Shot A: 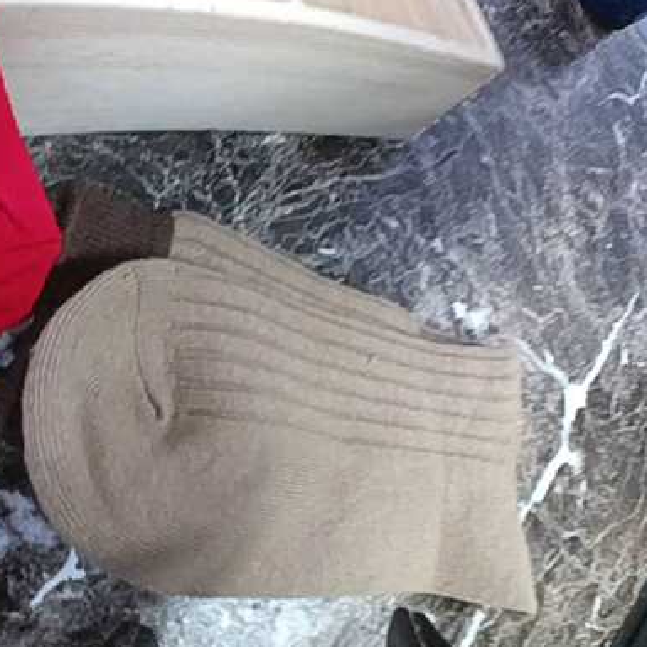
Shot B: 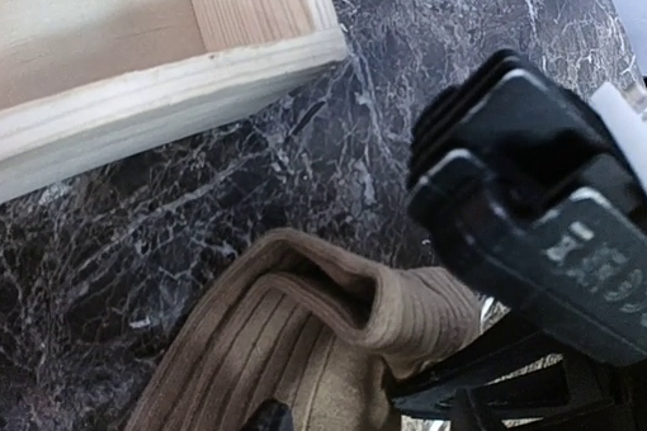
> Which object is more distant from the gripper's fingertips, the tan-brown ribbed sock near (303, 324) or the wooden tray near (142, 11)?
The wooden tray.
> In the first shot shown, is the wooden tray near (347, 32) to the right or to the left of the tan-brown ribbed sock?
Right.
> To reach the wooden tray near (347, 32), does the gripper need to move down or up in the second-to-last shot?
Up.
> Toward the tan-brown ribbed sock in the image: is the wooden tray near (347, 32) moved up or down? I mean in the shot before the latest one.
Down.
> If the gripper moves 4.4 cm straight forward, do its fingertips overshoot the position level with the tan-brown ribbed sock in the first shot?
No.
